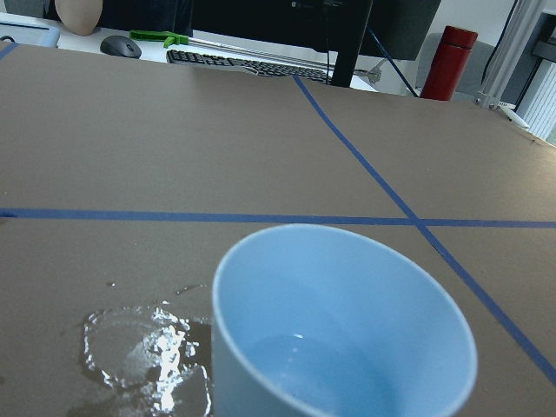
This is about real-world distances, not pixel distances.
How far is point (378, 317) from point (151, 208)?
18.8 cm

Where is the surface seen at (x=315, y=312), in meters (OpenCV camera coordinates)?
(0.016, 0.043, 0.165)

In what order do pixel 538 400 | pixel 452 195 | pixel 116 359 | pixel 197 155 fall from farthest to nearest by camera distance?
pixel 452 195
pixel 197 155
pixel 538 400
pixel 116 359

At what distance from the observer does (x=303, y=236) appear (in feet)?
0.489

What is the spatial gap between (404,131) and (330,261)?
43.7 cm

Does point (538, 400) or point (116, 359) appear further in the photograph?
point (538, 400)

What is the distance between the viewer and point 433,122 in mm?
616

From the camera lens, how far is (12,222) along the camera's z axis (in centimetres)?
24.2

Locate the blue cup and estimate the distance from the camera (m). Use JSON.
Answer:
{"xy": [343, 322], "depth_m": 0.163}

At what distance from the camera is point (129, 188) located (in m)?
0.299

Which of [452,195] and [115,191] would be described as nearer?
[115,191]

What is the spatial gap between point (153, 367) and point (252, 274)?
77 millimetres

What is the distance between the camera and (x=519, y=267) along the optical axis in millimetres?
314

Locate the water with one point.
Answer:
(304, 369)

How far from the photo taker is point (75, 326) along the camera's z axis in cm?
19.1

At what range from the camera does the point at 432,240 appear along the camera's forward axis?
1.057 feet

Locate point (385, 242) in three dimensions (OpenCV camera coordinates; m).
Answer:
(0.082, 0.027, 0.306)

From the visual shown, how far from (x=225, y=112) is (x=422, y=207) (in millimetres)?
249

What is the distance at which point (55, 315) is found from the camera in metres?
0.193
